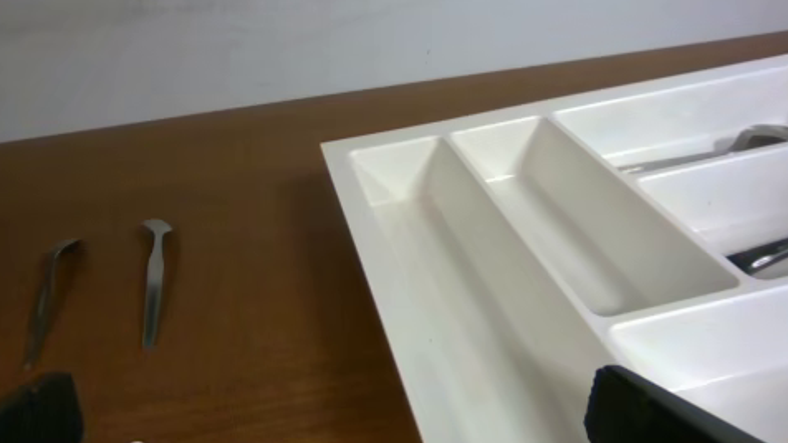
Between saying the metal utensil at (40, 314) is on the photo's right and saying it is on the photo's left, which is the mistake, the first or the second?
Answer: The first.
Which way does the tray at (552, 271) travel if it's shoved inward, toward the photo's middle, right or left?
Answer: Left.
